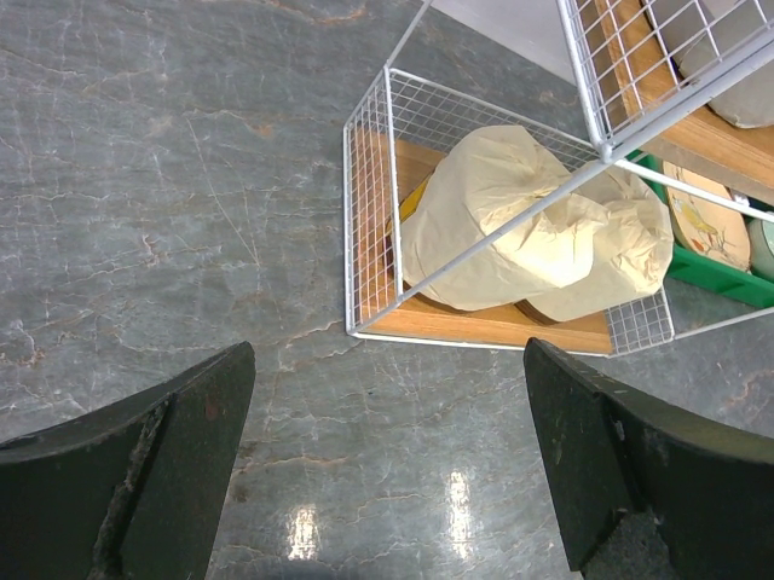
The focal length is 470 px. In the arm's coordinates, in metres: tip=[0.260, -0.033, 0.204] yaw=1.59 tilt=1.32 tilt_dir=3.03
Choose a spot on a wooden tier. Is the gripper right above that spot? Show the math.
Wooden tier: at (420, 317)
Going straight down, the gripper lands at: (253, 427)
Offset right in the image ≈ 0.121 m
Offset up in the image ≈ 0.094 m
Image right, in the arm's axes = (cos(yaw), sin(yaw)) = (cos(1.59), sin(1.59)) = (-0.019, 1.000)
Image up, in the arm's axes = (-sin(yaw), cos(yaw)) = (-1.000, -0.019)
Move = offset right × image right + offset up × image up = 0.121 × (-0.019, 1.000) + 0.094 × (-1.000, -0.019) = (-0.096, 0.119) m
Target = tip + move = (0.260, -0.033) + (-0.096, 0.119) = (0.164, 0.086) m
Length of the move = √((-0.096)² + 0.119²) = 0.153 m
Lined up (within 0.02 m)? 0.153 ≥ 0.02, so no
